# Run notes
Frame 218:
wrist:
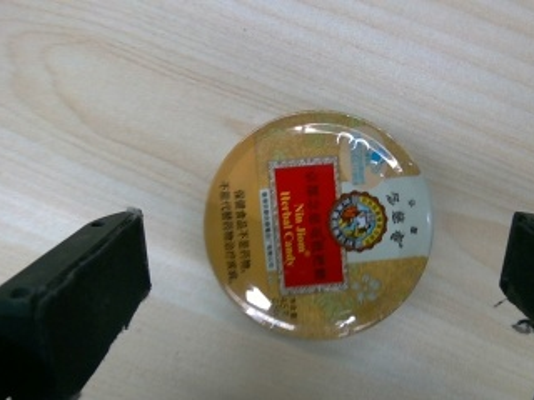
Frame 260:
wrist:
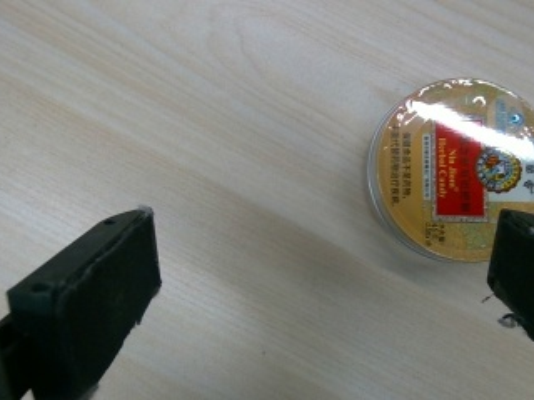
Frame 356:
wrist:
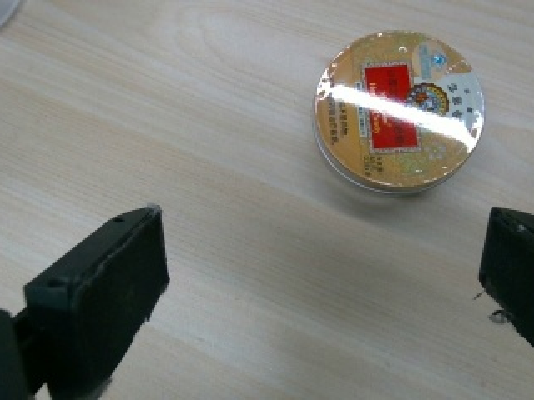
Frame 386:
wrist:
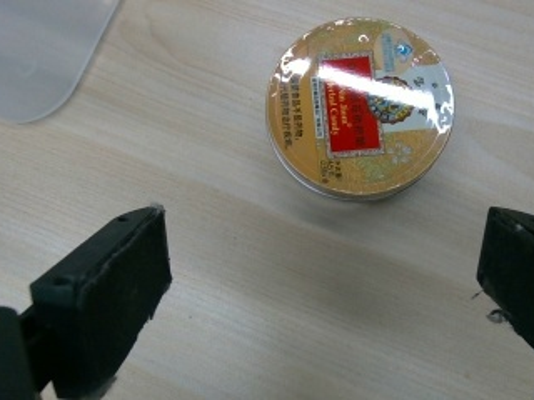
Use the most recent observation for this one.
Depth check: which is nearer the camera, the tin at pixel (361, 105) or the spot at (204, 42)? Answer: the tin at pixel (361, 105)
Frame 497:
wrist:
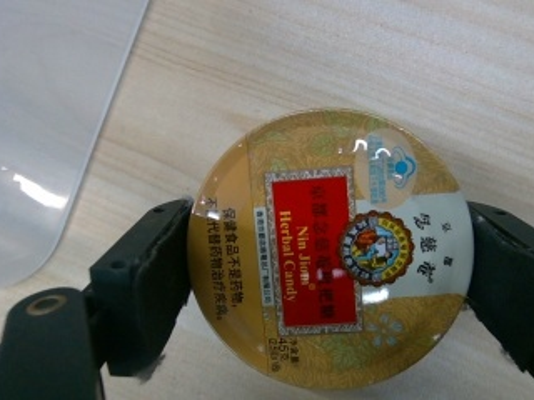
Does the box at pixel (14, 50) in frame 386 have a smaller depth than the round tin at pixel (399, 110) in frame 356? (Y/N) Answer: N
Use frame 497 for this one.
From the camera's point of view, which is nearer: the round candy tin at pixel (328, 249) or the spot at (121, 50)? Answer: the round candy tin at pixel (328, 249)
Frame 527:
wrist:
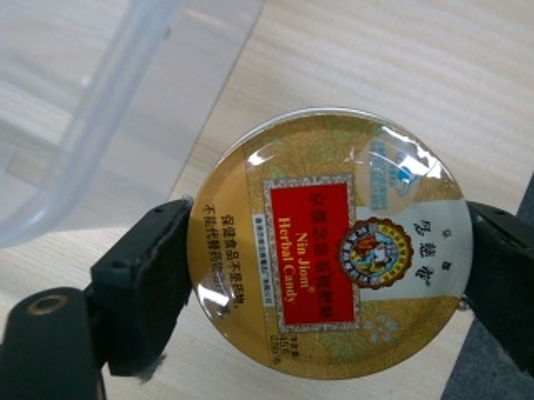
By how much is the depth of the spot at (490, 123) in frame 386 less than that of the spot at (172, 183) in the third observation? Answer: 0.031 m
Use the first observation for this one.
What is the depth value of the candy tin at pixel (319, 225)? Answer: 0.108 m
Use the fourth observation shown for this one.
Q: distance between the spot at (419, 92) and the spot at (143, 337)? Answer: 0.147 m
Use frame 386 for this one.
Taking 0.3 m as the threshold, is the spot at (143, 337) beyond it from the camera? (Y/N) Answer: N
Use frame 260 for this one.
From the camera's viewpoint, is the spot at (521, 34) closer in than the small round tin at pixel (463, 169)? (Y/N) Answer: N
